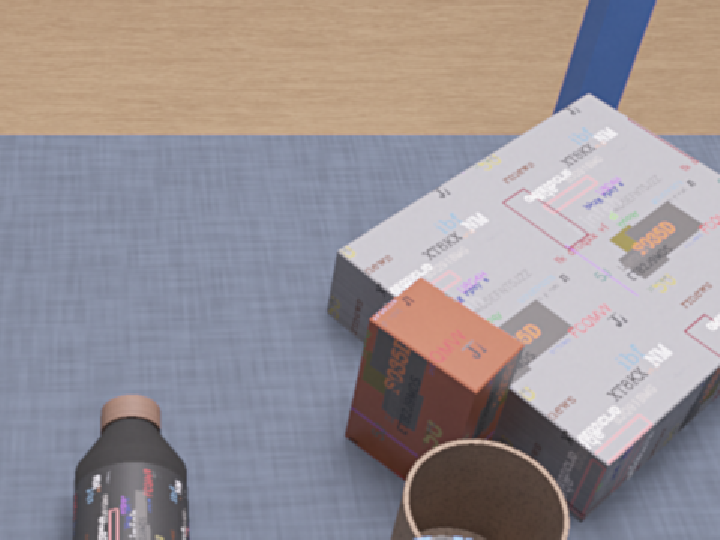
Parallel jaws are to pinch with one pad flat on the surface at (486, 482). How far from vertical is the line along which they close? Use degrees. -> 90
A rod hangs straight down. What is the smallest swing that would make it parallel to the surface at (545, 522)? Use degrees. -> 0
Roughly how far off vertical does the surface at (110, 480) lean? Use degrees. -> 69
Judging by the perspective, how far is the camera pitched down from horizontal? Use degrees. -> 45
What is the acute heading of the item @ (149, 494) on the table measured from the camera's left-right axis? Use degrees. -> 82
